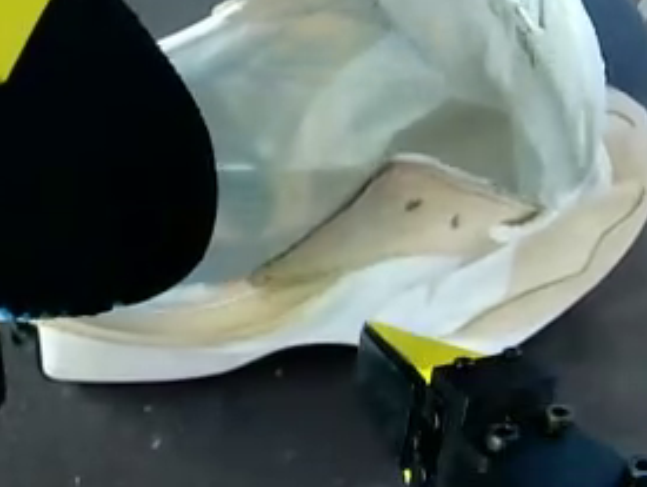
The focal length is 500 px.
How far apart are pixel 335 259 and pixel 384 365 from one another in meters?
0.03

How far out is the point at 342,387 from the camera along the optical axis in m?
0.19

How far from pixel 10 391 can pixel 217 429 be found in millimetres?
83

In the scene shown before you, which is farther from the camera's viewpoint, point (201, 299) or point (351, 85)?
point (351, 85)

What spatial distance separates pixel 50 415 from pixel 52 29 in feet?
0.50

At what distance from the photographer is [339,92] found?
15.7cm

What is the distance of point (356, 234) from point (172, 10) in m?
0.21

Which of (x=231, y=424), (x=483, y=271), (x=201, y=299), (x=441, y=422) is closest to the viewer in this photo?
(x=441, y=422)

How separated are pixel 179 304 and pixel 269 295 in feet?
0.07

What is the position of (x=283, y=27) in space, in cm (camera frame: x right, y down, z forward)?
(-0.9, -6.0, 13.0)

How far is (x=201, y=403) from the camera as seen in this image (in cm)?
18.1

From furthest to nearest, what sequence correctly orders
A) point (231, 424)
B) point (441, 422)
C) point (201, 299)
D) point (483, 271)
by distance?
point (231, 424), point (483, 271), point (201, 299), point (441, 422)

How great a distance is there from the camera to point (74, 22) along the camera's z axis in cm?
8.1

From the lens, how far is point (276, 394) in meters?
0.19

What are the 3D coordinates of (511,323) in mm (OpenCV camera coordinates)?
(78, 35, 193)

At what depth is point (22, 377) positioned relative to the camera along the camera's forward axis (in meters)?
0.17

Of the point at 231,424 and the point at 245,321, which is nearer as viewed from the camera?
the point at 245,321

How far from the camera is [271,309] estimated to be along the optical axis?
0.379 feet

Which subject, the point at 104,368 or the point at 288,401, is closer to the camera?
the point at 104,368

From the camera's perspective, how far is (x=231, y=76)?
0.14 metres

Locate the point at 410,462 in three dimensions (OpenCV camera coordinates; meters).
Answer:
(0.019, 0.042, 0.089)

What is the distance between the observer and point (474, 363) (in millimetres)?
89
